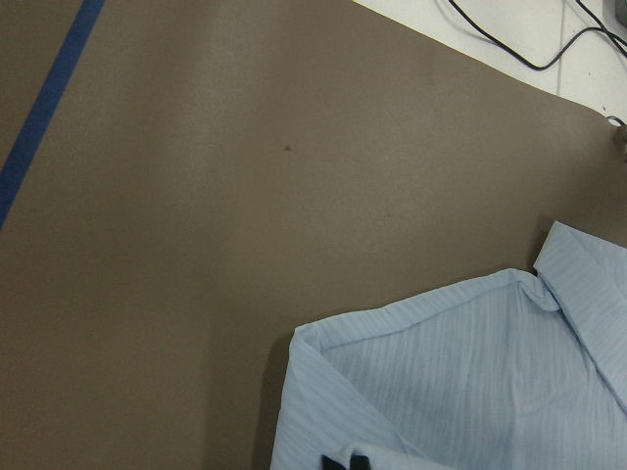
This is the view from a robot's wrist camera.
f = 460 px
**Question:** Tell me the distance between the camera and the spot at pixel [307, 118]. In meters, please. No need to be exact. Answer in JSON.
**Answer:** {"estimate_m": 0.27}

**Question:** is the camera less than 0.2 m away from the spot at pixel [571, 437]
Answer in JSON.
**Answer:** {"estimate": false}

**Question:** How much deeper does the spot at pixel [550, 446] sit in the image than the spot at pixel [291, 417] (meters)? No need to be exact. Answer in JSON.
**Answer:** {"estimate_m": 0.05}

